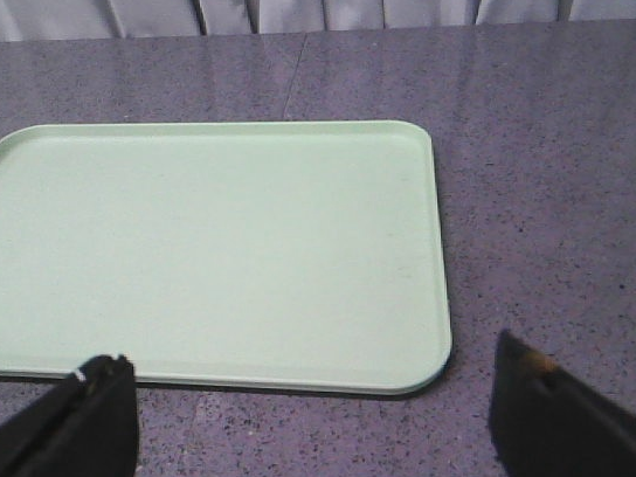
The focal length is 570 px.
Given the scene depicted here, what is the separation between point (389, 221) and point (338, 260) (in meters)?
0.053

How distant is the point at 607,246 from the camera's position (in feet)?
1.237

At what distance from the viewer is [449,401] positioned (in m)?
0.298

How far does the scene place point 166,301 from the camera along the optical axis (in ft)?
1.170

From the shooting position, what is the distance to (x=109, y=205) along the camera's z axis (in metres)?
0.433

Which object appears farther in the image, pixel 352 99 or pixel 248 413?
pixel 352 99

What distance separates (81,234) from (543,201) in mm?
329

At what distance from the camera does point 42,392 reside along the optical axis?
0.317 metres

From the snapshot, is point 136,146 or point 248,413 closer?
point 248,413

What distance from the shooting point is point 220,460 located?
0.920 ft

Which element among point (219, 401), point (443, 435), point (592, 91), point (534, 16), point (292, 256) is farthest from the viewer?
point (534, 16)

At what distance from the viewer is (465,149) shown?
47.2 centimetres

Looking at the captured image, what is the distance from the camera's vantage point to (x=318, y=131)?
49.4 centimetres

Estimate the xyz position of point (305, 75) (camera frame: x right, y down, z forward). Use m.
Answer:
(-0.013, -0.169, 0.596)

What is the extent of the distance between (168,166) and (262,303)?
175 mm

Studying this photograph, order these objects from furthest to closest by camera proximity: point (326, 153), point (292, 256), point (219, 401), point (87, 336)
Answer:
point (326, 153) > point (292, 256) > point (87, 336) > point (219, 401)

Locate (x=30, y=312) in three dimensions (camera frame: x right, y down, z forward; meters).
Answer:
(-0.179, 0.046, 0.357)

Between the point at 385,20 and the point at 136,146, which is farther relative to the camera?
the point at 385,20

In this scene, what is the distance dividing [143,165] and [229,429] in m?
0.259

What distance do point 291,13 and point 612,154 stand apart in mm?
398

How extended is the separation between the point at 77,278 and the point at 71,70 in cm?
36.0

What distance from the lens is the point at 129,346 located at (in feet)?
1.091

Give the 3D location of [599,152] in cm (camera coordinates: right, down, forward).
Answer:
(21.7, -6.6, 45.6)
